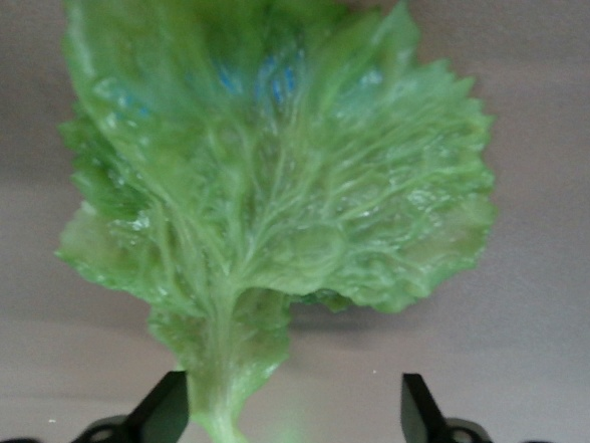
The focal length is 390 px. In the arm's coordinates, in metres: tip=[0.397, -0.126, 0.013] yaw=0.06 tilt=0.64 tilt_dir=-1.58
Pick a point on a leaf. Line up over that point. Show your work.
Leaf: at (272, 201)
Where the gripper would land: (301, 344)
Offset right in the picture ≈ -0.001 m
Offset up in the picture ≈ 0.097 m
Picture right, in the arm's axes = (cos(yaw), sin(yaw)) = (cos(0.06), sin(0.06)) = (0.998, 0.060)
Picture up, in the arm's axes = (-sin(yaw), cos(yaw)) = (-0.060, 0.998)
Move = offset right × picture right + offset up × picture up = -0.001 × (0.998, 0.060) + 0.097 × (-0.060, 0.998) = (-0.007, 0.097) m
Goal = tip + move = (0.397, -0.126) + (-0.007, 0.097) = (0.390, -0.029) m
Distance to move = √((-0.007)² + 0.097²) = 0.097 m
Lined up already (within 0.02 m)? 0.097 ≥ 0.02, so no
